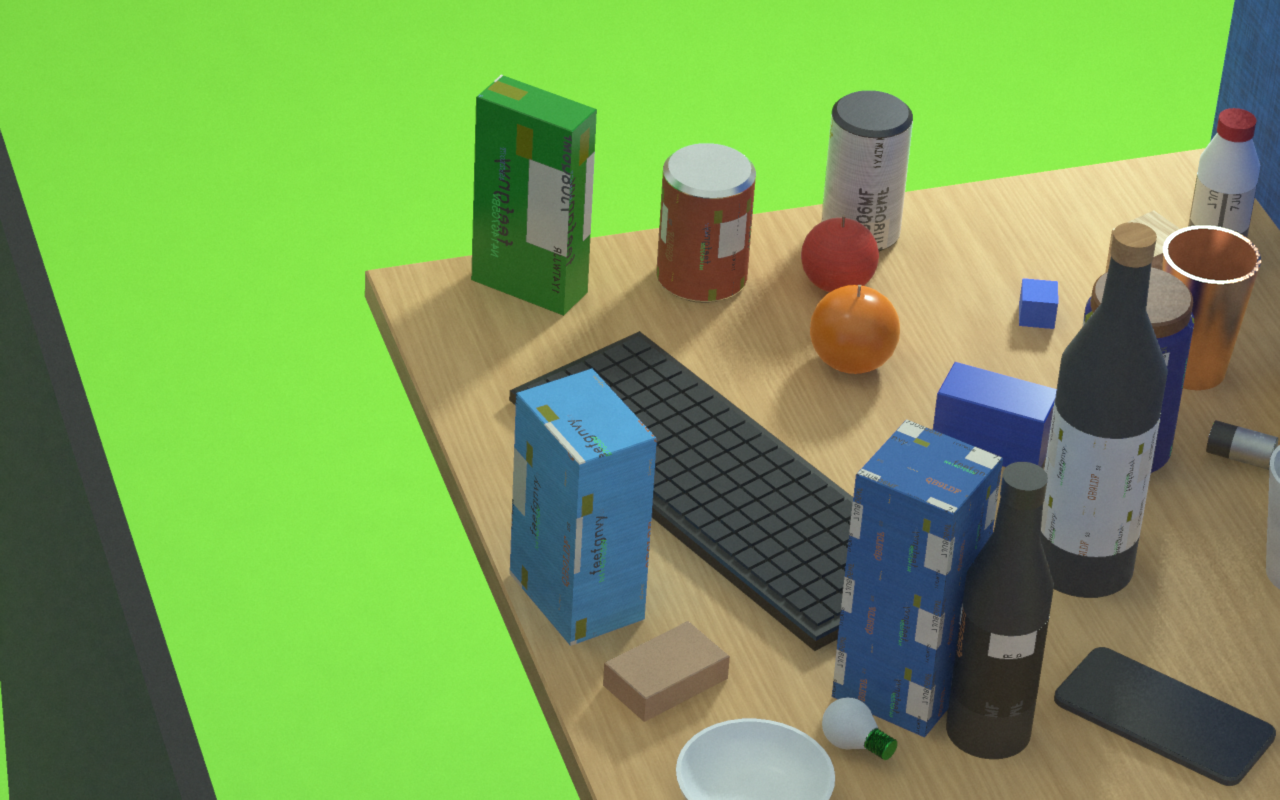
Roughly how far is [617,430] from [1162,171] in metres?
0.775

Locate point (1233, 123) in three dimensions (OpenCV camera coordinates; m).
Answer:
(0.475, -0.221, 3.017)

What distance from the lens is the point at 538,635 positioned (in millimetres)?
2705

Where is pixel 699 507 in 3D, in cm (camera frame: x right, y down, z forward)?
(4.4, 8.0, 280.4)

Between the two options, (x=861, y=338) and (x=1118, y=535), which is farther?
(x=861, y=338)

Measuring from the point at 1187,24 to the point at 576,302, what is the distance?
2.137 meters

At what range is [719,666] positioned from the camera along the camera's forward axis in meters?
2.662

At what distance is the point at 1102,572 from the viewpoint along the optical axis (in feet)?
9.030

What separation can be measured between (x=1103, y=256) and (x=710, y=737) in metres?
0.703

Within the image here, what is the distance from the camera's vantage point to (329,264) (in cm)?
445.4

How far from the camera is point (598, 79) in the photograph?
4.794 metres

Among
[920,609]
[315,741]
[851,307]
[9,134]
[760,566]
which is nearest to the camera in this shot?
[920,609]

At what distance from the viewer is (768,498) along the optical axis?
9.225 ft

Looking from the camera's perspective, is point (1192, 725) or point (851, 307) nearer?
point (1192, 725)

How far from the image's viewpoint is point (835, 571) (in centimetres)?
275.5

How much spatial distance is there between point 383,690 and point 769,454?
1.117m

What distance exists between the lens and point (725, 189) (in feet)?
9.720
